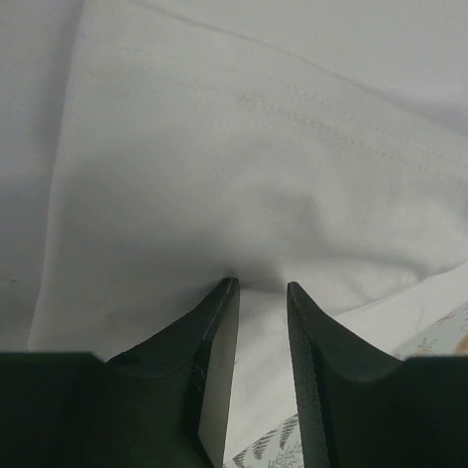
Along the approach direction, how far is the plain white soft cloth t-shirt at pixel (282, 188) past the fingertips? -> 15 millimeters.
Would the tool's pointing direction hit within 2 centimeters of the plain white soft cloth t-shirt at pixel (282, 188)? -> No.
